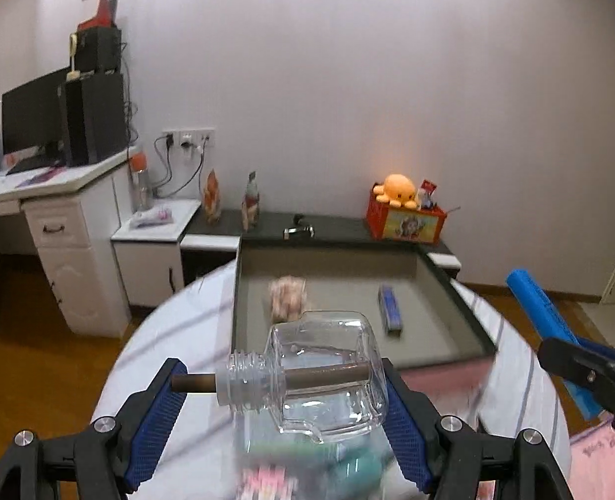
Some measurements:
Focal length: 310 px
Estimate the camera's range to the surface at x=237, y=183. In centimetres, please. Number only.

137.8

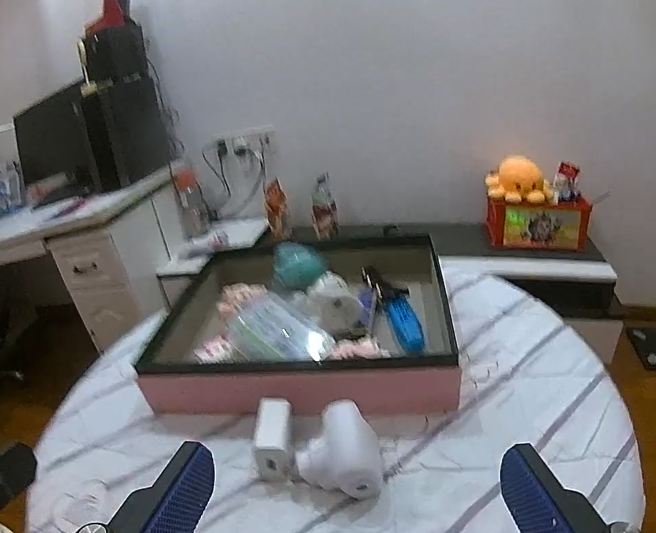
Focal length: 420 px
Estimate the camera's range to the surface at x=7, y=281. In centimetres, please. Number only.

200.6

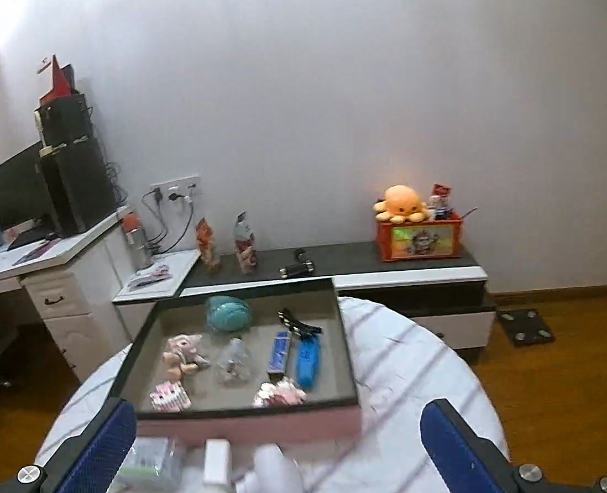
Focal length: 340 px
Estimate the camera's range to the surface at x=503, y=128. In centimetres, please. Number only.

127.2

